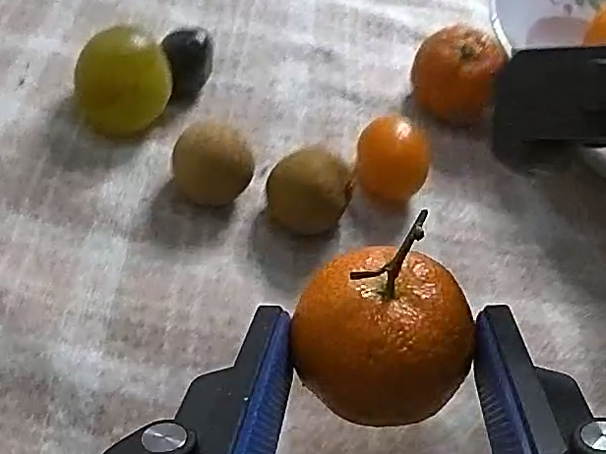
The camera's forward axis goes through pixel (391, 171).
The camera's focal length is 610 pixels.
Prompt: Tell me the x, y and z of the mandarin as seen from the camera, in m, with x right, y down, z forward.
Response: (0.000, 0.036, 0.109)

